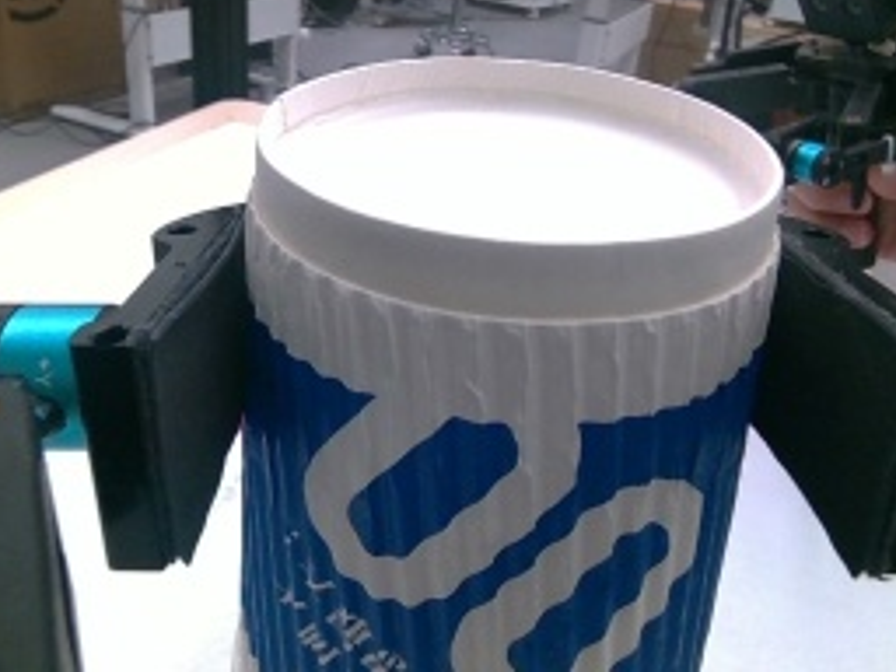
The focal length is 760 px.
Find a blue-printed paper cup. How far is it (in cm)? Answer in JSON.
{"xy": [509, 232], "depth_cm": 7.1}
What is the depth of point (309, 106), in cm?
9.9
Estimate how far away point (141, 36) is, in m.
2.147
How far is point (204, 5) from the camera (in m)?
1.377
